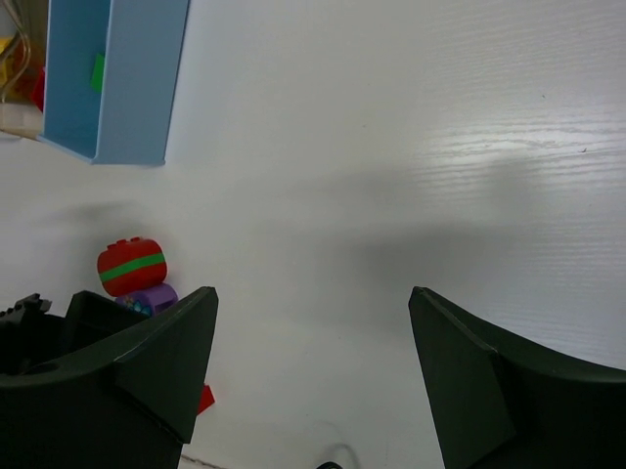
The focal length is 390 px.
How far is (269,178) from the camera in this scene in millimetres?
320

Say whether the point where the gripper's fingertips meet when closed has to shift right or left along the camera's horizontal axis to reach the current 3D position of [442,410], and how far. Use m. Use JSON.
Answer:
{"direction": "right", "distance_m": 0.039}

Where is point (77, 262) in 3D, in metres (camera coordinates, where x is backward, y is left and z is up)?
(-0.451, 0.287, -0.027)

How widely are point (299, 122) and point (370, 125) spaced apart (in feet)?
0.190

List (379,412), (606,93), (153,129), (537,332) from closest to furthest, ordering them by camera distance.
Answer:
1. (606,93)
2. (537,332)
3. (379,412)
4. (153,129)

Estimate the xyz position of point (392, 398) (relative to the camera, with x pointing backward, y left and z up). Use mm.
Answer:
(-302, -57, -125)

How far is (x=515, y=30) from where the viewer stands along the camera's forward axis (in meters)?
0.231

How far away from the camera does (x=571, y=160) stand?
229 millimetres

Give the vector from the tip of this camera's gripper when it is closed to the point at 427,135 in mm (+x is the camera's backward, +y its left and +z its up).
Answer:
(-113, -76, 93)

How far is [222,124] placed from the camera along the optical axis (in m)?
0.333

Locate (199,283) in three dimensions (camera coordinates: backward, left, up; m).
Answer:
(-0.372, 0.117, -0.043)

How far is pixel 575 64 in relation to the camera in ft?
0.725

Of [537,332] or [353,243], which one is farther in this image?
[353,243]

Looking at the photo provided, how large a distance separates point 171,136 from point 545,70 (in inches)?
11.99

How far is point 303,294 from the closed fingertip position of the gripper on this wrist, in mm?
176

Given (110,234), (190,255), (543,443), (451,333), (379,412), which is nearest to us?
(543,443)

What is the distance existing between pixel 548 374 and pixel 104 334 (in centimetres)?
32.5

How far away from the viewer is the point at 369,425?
31.5cm

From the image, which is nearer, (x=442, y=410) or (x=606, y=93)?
(x=442, y=410)

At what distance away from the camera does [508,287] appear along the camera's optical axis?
25.4 centimetres

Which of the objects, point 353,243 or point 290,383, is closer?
point 353,243

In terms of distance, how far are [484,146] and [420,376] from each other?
0.173m

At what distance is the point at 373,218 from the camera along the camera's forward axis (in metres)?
0.287

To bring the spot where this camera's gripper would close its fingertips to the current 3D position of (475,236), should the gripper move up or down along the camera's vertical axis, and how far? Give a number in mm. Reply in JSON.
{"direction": "up", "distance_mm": 23}

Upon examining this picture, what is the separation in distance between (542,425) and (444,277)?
21.4cm

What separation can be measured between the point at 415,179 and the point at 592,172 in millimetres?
104

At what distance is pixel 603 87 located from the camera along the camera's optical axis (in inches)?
8.55
